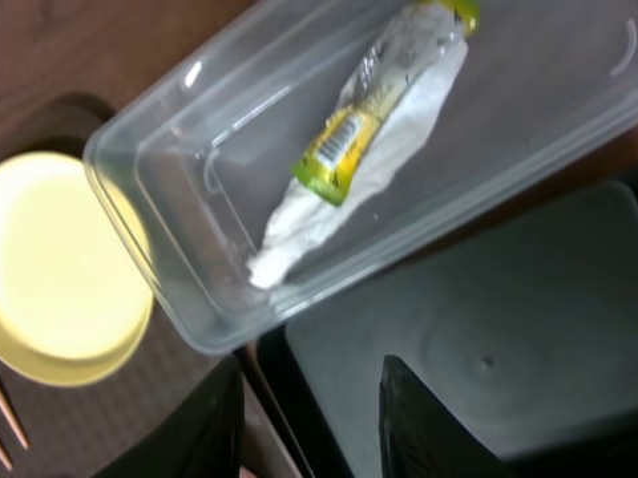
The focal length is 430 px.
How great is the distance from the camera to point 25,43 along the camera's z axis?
1.113 ft

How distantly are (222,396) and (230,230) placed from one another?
0.829 ft

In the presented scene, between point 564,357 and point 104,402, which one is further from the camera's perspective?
point 104,402

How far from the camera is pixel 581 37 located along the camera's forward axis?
0.866ft

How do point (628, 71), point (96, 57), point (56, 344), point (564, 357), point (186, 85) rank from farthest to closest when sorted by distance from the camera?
point (56, 344), point (96, 57), point (564, 357), point (628, 71), point (186, 85)

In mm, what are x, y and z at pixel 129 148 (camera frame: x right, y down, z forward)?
(-106, -51, 237)

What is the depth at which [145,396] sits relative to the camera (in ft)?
1.148

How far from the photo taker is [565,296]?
0.932 ft

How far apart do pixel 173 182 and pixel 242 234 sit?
0.068 metres

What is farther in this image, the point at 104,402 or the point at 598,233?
the point at 104,402

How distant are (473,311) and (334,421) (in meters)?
0.131

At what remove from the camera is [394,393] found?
0.258ft

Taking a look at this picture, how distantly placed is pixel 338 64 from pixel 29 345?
1.121 ft

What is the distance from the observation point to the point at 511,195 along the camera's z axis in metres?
0.280

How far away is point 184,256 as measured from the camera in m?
0.255

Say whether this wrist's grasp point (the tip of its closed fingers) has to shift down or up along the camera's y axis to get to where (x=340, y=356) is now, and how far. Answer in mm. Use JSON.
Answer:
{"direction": "down", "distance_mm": 52}

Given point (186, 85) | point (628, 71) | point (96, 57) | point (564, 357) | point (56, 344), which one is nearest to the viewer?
point (186, 85)

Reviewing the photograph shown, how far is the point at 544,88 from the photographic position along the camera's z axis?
0.272 metres

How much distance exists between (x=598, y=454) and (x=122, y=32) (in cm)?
45.3

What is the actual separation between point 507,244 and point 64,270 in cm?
34.0

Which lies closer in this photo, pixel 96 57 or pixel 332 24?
pixel 332 24

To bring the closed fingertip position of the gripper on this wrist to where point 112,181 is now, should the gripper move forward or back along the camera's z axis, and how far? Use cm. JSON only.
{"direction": "forward", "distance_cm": 13.5}

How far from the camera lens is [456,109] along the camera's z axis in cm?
28.3

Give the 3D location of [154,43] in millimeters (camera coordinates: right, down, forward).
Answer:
(-124, -148, 319)

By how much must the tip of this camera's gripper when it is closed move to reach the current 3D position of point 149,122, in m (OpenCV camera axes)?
(-0.088, -0.097, 0.134)

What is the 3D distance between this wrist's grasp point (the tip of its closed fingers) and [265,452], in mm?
278

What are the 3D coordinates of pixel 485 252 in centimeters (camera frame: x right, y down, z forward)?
(11.1, 0.9, 29.0)
